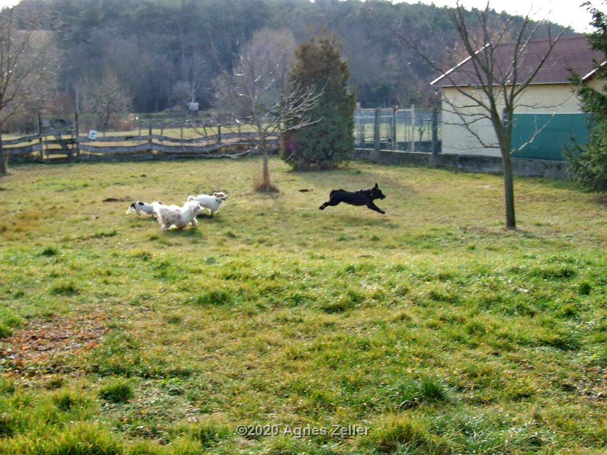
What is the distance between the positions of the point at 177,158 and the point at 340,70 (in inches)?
381

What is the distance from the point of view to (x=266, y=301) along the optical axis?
6.44m

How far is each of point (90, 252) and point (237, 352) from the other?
4.78m

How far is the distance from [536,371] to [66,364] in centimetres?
357

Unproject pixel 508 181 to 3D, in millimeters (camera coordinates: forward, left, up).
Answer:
(12562, -4100, 927)

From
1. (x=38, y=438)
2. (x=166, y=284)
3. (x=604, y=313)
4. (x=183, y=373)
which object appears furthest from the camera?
(x=166, y=284)

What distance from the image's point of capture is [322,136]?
24.3 m

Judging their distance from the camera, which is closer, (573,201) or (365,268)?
(365,268)

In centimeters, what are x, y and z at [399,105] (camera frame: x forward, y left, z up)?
(4450, -680, 865)

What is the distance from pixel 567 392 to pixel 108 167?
24.4 m

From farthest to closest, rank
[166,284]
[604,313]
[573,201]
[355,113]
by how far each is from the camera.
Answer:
1. [355,113]
2. [573,201]
3. [166,284]
4. [604,313]

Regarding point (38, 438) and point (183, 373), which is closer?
point (38, 438)

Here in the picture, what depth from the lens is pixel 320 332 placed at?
5.61m

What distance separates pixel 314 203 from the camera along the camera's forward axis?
640 inches

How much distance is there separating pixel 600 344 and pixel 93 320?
174 inches

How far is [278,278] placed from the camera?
23.4 feet

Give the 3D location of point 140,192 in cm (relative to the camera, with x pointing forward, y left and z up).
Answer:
(1838, 476, 104)

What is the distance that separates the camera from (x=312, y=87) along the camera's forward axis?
23922 millimetres

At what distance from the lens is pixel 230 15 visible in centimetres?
7438

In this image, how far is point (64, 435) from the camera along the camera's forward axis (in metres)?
3.58

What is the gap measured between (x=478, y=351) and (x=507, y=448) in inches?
60.5

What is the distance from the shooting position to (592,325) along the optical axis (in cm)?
564
